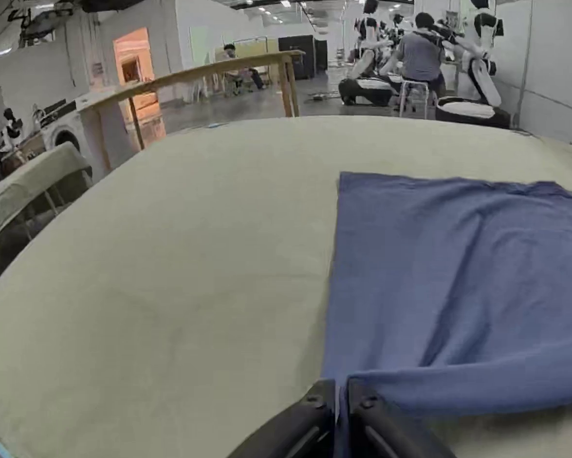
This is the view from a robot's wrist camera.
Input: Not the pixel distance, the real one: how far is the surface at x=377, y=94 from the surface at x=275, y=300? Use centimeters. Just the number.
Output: 371.8
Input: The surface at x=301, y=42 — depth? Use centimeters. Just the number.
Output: 647.5
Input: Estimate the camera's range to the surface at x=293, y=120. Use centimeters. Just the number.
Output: 98.8
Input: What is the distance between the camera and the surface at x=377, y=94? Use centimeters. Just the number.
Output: 327.7
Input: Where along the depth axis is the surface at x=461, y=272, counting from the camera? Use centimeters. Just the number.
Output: 23.1
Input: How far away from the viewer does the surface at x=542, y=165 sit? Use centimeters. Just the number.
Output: 52.2
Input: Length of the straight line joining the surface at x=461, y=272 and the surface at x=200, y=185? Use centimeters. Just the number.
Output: 50.9
